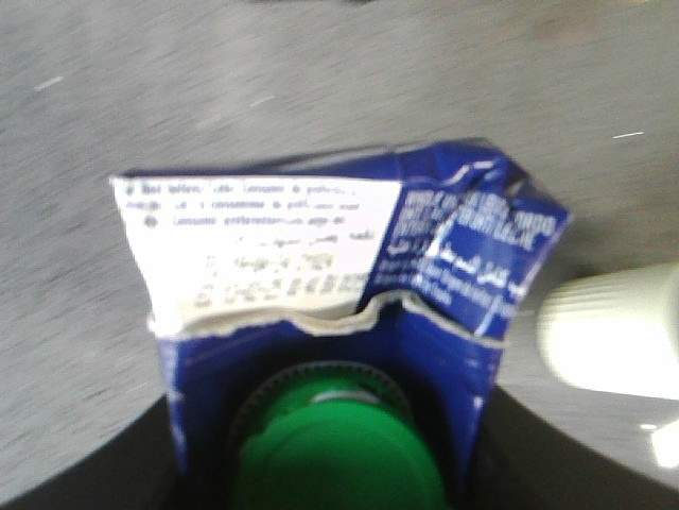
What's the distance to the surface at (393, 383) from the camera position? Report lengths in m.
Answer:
0.083 m
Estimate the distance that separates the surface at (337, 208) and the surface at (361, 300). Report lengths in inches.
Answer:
0.7 in
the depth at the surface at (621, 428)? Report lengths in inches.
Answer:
14.9 in
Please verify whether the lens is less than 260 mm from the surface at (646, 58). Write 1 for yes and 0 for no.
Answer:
0
